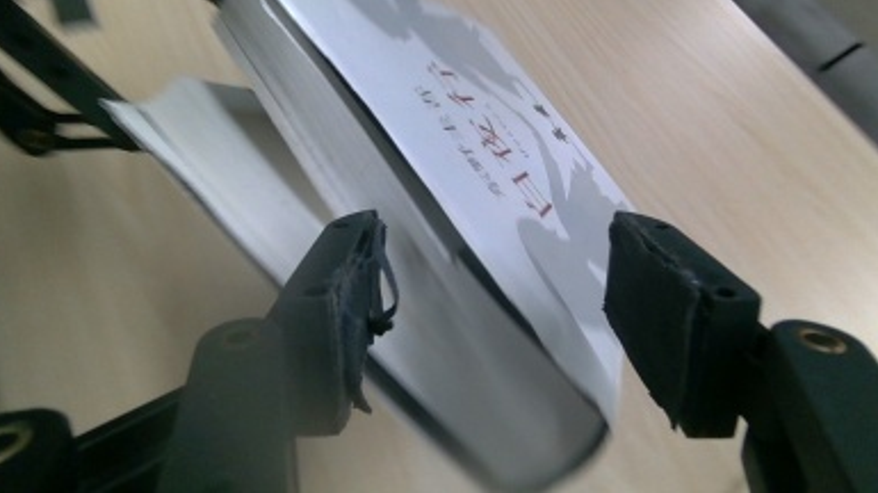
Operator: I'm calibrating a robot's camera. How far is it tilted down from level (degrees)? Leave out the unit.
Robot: 64
